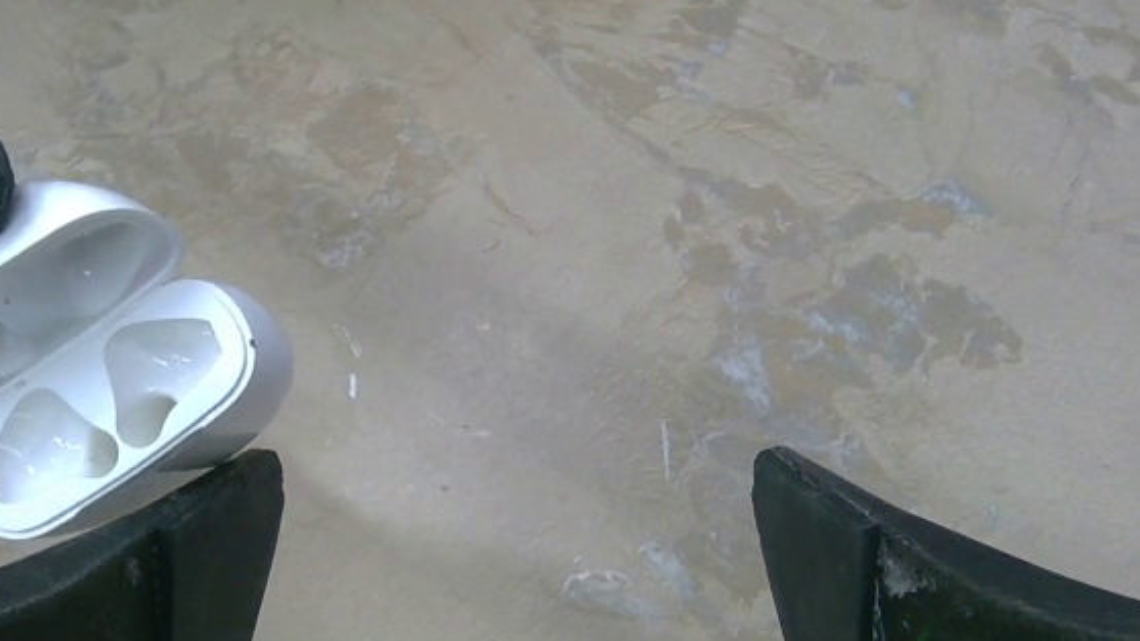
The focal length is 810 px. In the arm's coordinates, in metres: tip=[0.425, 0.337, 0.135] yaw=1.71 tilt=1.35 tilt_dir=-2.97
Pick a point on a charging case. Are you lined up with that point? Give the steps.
Charging case: pixel (107, 378)
Where the gripper would land if lowered straight down: (575, 589)
Error right in the picture ~ -0.049 m
Error up in the picture ~ -0.003 m
Picture right, in the arm's axes = (cos(yaw), sin(yaw)) = (cos(1.71), sin(1.71)) = (-0.139, 0.990)
Picture up, in the arm's axes = (-sin(yaw), cos(yaw)) = (-0.990, -0.139)
Move = error right * picture right + error up * picture up = -0.049 * (-0.139, 0.990) + (-0.003) * (-0.990, -0.139) = (0.010, -0.048) m
Target = tip + move = (0.425, 0.337) + (0.010, -0.048) = (0.435, 0.289) m
Distance to move = sqrt(0.010**2 + (-0.048)**2) = 0.049 m
Lined up (within 0.02 m)? 0.049 >= 0.02, so no
